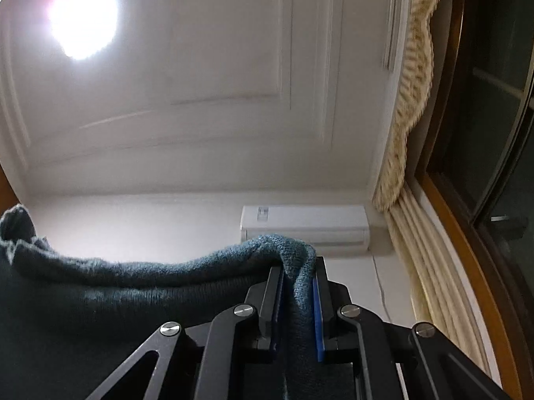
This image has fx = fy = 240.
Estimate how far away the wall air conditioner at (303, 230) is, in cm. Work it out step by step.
True size ≈ 81.5 cm
Opposite edges: (241, 230), (369, 230)
Apparent size = 369 − 241 = 128 px
Depth = focal length × true size / apparent size = 240 × 81.5 / 128 = 152.8 cm
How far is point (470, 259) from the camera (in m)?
0.936
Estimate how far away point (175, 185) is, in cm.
193.9
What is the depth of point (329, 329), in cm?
7.2
